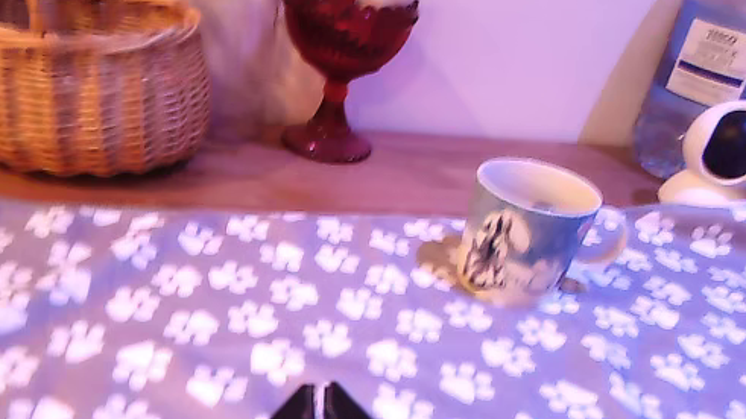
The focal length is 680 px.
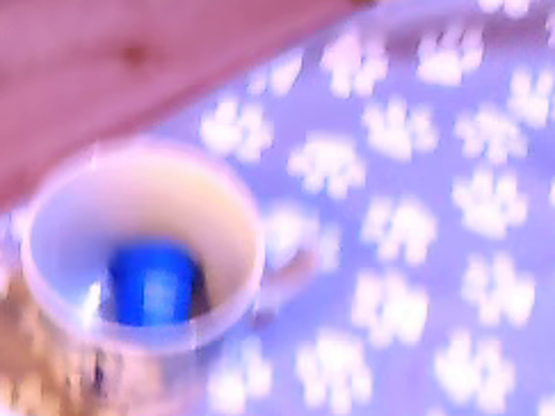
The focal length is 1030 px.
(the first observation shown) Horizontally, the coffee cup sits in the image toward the right.
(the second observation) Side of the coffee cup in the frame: left.
